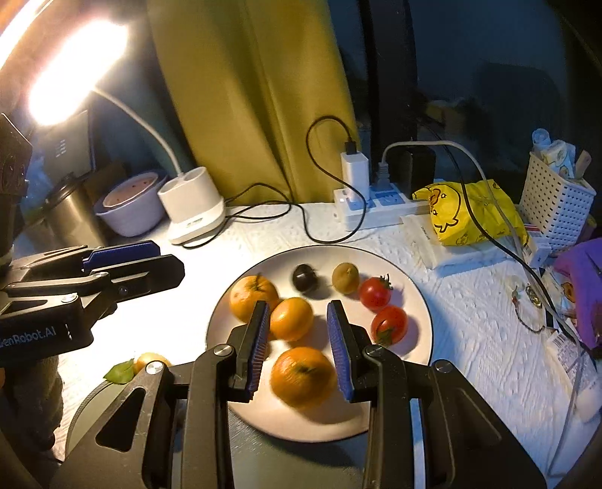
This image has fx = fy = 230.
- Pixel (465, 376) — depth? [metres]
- 0.127 m.
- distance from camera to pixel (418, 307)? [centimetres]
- 16.3 cm.
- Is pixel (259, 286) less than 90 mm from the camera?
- No.
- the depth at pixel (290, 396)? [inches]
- 4.8 in.
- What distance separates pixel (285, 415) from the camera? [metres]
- 0.132 m.
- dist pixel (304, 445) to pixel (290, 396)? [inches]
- 1.8 in.
